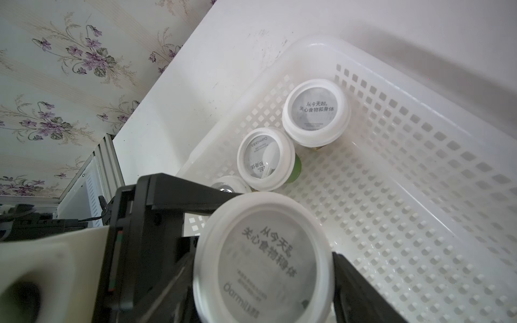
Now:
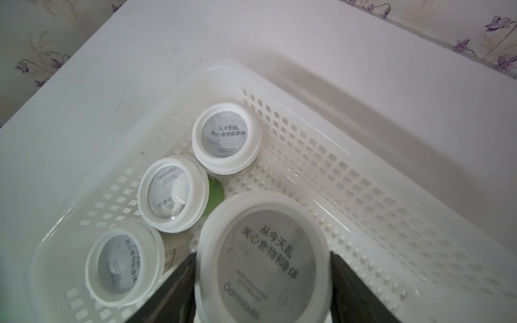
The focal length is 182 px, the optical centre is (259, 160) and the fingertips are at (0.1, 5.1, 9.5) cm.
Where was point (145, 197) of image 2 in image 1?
[242, 159]
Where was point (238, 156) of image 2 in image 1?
[325, 131]
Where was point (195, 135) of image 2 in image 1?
[286, 108]
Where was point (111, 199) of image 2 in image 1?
[217, 159]
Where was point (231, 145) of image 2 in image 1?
[318, 120]
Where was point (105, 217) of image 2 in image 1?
[212, 172]
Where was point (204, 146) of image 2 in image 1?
[294, 119]
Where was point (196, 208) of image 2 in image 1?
[282, 174]
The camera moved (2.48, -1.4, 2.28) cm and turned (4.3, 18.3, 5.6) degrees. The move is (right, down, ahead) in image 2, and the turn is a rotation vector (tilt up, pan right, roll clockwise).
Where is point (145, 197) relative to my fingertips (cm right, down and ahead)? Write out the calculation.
In image 1: (242, 159)
Lens distortion: small
Corrected for the turn = (242, 159) rotated by (-4.3, -18.3, -5.6) degrees = (180, 178)
Shift in x = 180 - 145 = 35 px
Pixels from centre = 180 - 259 = -79 px
Depth = (focal length * move right - pixels from centre * move ahead) / shift = (182 * 2.48 - (-79) * 2.28) / 35 = (451.36 - (-180.12)) / 35 = 631.48 / 35 = 18.0 cm
Right of the camera: about -11.3 cm
Down from the camera: about 3.4 cm
From the fingertips = (right, down, depth) - fingertips = (-11.3, 3.4, 18.0) - (0.1, 5.1, 9.5) = (-11.4, -1.7, 8.5) cm
Is that point where the fingertips would close? no
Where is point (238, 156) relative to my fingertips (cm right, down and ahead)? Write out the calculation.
In image 1: (325, 131)
Lens distortion: small
Corrected for the turn = (325, 131) rotated by (-4.3, -18.3, -5.6) degrees = (262, 143)
Shift in x = 262 - 238 = 24 px
Pixels from centre = 262 - 259 = 3 px
Depth = (focal length * move right - pixels from centre * move ahead) / shift = (182 * 2.48 - 3 * 2.28) / 24 = (451.36 - 6.84) / 24 = 444.52 / 24 = 18.5 cm
Right of the camera = (x - centre x) * depth / focal length = (238 - 259) * 18.5 / 182 = -2.1 cm
Down from the camera = (y - centre y) * depth / focal length = (156 - 160) * 18.5 / 182 = -0.4 cm
From the fingertips = (right, down, depth) - fingertips = (-2.1, -0.4, 18.5) - (0.1, 5.1, 9.5) = (-2.2, -5.5, 9.0) cm
Is that point where the fingertips would close? no
